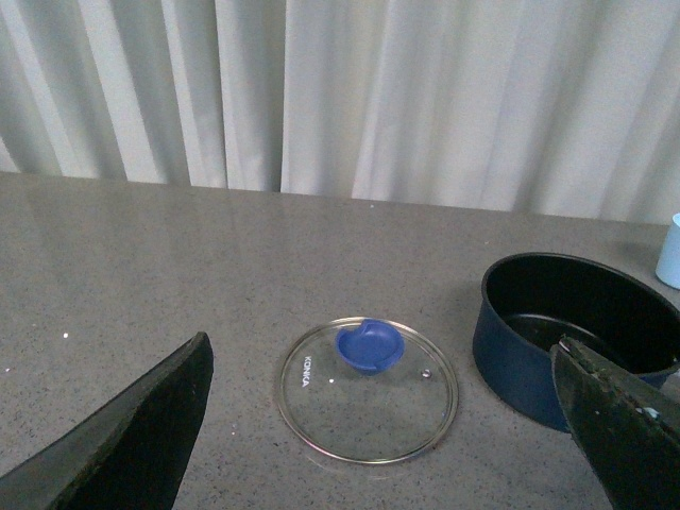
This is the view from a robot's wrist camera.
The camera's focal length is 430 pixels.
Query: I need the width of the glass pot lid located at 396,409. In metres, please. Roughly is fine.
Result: From the image, the width of the glass pot lid located at 396,409 is estimated at 0.17 metres.
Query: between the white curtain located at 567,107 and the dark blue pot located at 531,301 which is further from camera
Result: Between the white curtain located at 567,107 and the dark blue pot located at 531,301, the more distant from the lens is the white curtain.
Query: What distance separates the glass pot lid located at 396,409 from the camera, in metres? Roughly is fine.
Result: The glass pot lid located at 396,409 is at a depth of 0.38 metres.
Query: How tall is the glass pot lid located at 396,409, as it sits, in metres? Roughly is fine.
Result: As it sits, the glass pot lid located at 396,409 is 0.05 metres tall.
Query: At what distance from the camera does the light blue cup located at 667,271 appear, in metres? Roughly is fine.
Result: Measured from the camera, the light blue cup located at 667,271 is 0.55 metres away.
